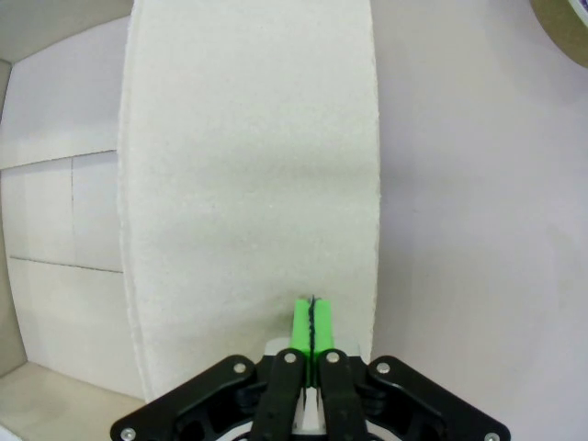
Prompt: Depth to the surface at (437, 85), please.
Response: It's about 7.9 inches away.

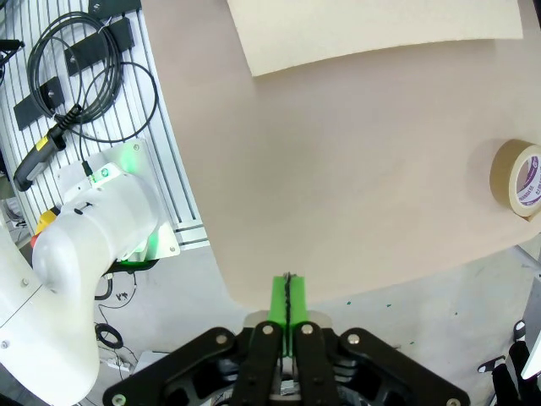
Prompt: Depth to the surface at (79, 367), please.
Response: It's about 10.4 inches away.

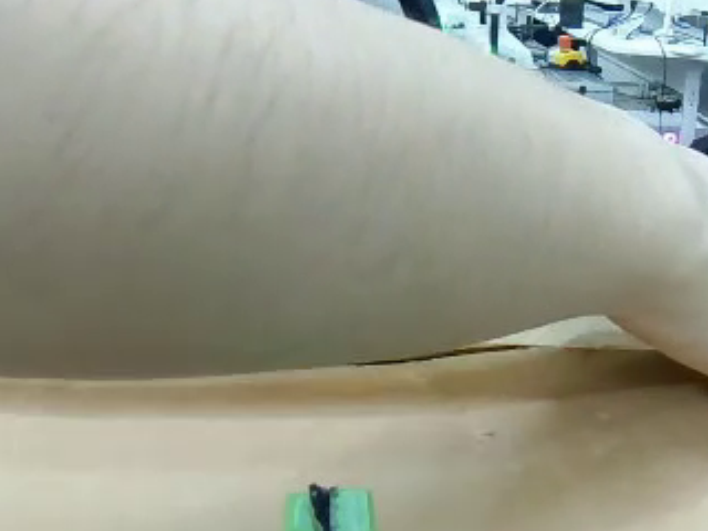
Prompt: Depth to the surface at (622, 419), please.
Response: It's about 8.2 inches away.

